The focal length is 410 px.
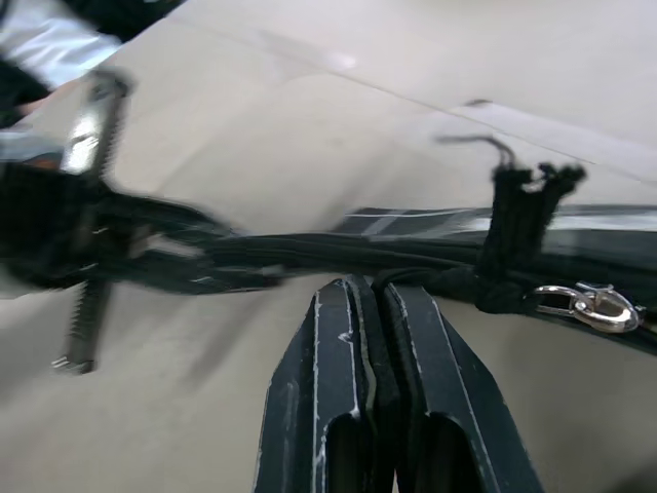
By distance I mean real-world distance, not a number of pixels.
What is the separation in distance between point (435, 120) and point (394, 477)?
23.2 cm

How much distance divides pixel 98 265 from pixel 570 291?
0.523 ft

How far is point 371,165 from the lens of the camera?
0.823ft

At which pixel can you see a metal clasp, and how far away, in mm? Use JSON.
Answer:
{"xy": [587, 304], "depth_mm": 81}

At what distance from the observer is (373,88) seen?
29.4 cm

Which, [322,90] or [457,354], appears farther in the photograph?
[322,90]

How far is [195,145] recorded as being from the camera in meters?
0.321

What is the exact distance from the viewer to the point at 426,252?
0.094 meters

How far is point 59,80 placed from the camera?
80.2 cm

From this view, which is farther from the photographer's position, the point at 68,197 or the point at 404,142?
the point at 404,142

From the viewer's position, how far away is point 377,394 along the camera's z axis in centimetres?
6.1

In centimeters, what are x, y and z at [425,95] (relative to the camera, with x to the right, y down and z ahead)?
(6.9, -10.2, 27.2)

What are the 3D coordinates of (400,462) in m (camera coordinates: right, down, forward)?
(0.012, 0.033, 0.060)

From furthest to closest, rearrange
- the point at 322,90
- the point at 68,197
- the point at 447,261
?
the point at 322,90
the point at 68,197
the point at 447,261

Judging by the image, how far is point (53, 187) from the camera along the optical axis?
14.4 centimetres

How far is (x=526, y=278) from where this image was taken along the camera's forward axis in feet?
0.277

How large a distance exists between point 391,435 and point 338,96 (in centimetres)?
27.9

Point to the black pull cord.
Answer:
(514, 221)

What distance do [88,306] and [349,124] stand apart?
194 mm
